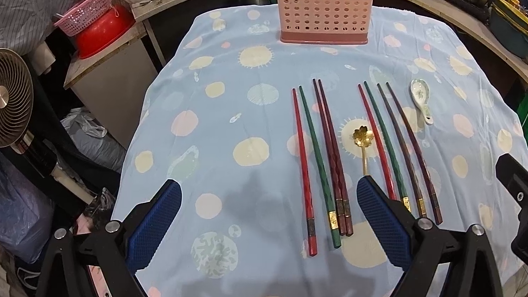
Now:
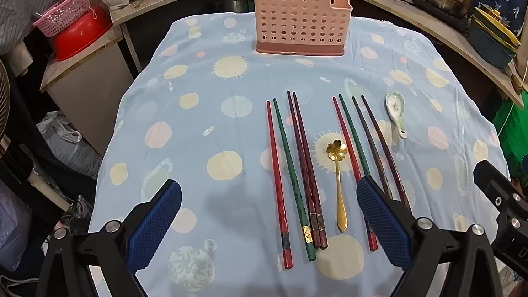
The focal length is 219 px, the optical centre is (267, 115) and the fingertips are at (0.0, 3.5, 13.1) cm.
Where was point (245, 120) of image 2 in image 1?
[272, 107]
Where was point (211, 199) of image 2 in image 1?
[236, 184]
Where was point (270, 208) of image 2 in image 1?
[296, 193]
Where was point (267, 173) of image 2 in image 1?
[294, 159]
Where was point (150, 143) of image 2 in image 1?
[176, 131]
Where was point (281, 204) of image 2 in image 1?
[307, 189]
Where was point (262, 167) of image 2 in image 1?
[289, 153]
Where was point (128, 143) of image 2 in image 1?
[154, 132]
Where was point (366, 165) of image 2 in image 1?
[393, 151]
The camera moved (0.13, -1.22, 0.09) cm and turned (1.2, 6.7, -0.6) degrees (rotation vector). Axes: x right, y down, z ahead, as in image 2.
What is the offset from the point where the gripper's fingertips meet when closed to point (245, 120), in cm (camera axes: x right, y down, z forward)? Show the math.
Match in image 1: (272, 107)
Lens distortion: small
Without the rotation = (272, 107) rotated by (-1.2, -6.7, 0.6) degrees = (246, 111)
Parallax in y = 111 - 120 = -9 px, too small to triangulate
Estimated depth ≈ 32.0 cm
Right of the camera = (x - centre x) × depth / focal length = (245 - 267) × 32.0 / 219 = -3.2 cm
Down from the camera = (y - centre y) × depth / focal length = (120 - 115) × 32.0 / 219 = 0.7 cm
Offset = (right, down, depth) - fingertips = (-3.2, 0.7, 32.0) - (0.0, 3.5, 13.1) = (-3.2, -2.8, 18.9) cm
Would the fingertips close on that exact spot? no
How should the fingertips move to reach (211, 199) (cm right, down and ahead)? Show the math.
Match in image 1: (236, 184)
Lens distortion: small
Without the rotation = (236, 184) rotated by (-1.2, -6.7, 0.6) degrees = (208, 190)
Parallax in y = 190 - 199 = -9 px, too small to triangulate
Estimated depth ≈ 23.7 cm
Right of the camera ≈ -6.6 cm
Down from the camera ≈ 9.8 cm
Offset = (right, down, depth) - fingertips = (-6.6, 9.8, 23.7) - (0.0, 3.5, 13.1) = (-6.6, 6.3, 10.6) cm
Would the fingertips close on that exact spot? no
